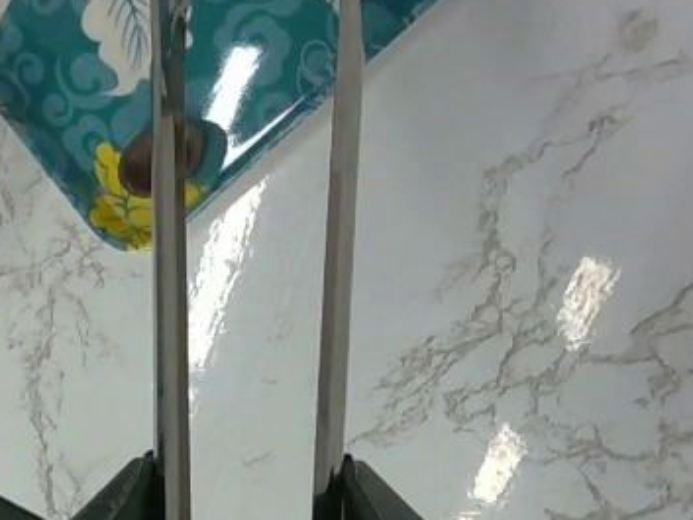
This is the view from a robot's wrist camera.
> What's the along-axis gap between the gripper tips and the tray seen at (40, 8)? Give it in mm.
227 millimetres
> How far do I need to slide sideways to line up with the tray? Give it in mm.
left by 83 millimetres
